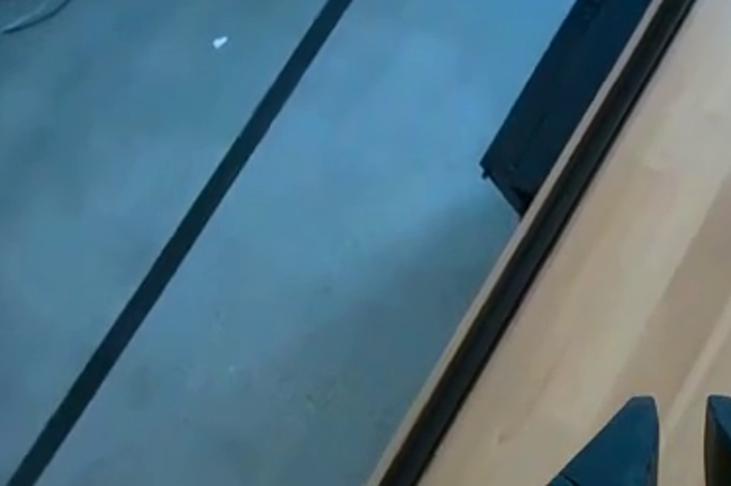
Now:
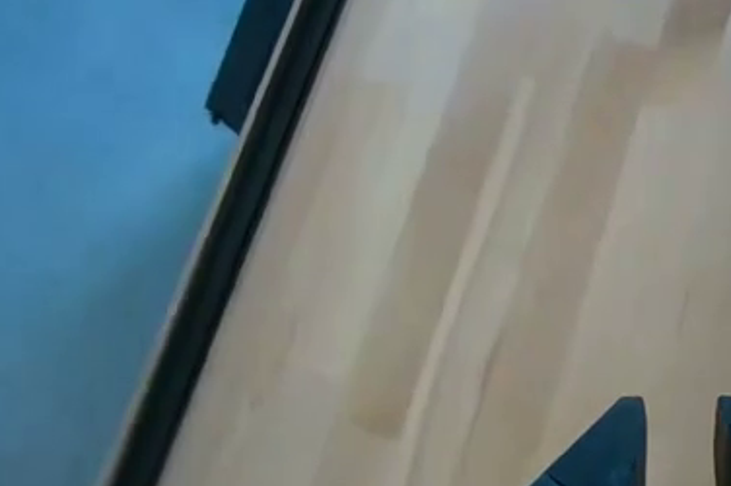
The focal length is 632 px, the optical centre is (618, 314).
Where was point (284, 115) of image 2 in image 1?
[574, 191]
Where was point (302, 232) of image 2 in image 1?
[570, 295]
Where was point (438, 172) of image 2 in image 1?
[700, 257]
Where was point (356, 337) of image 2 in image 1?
[601, 399]
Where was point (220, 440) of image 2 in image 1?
[470, 469]
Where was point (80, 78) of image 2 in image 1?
[381, 131]
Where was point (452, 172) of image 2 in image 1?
[712, 259]
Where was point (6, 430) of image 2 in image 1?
[270, 407]
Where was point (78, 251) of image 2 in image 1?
[349, 269]
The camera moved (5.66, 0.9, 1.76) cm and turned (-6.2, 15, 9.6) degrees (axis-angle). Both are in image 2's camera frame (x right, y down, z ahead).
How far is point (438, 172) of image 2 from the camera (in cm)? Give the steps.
Match in image 1: (700, 257)
Lens distortion: small
Corrected for the turn = (700, 257) rotated by (6.2, -15, -9.6) degrees = (517, 188)
Parallax in x = 517 − 438 = 79 px
Pixels from centre = 517 − 618 = -101 px
Depth = (focal length × move right − pixels from centre × move ahead) / parallax = (632 × 5.66 − (-101) × 1.76) / 79 = (3577.12 − (-177.76)) / 79 = 3754.88 / 79 = 47.5 cm
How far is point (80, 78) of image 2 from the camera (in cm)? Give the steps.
Match in image 1: (381, 131)
Lens distortion: too large to triangulate
Depth by eye ≈ 129.2 cm
